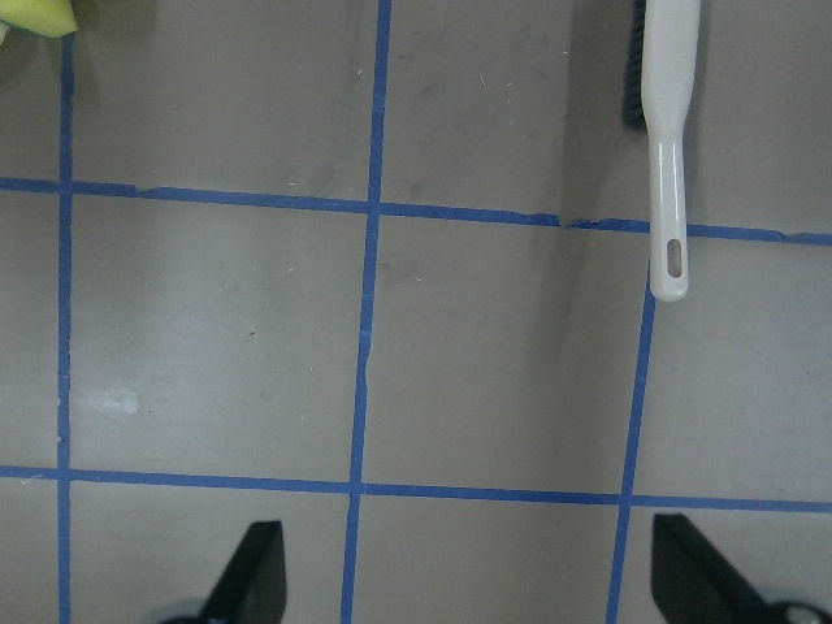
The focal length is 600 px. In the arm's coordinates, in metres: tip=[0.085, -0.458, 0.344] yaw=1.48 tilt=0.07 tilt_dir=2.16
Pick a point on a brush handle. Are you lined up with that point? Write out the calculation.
Brush handle: pixel (671, 20)
Going straight down, the gripper lands at: (413, 359)
Error right in the picture ≈ 0.190 m
Error up in the picture ≈ 0.248 m
Picture right, in the arm's axes = (cos(yaw), sin(yaw)) = (cos(1.48), sin(1.48)) = (0.091, 0.996)
Picture up, in the arm's axes = (-sin(yaw), cos(yaw)) = (-0.996, 0.091)
Move = error right * picture right + error up * picture up = 0.190 * (0.091, 0.996) + 0.248 * (-0.996, 0.091) = (-0.230, 0.212) m
New position = tip + move = (0.085, -0.458) + (-0.230, 0.212) = (-0.145, -0.246) m
Distance to move = sqrt((-0.230)^2 + 0.212^2) = 0.313 m
Lined up (within 0.02 m)? 0.313 >= 0.02, so no
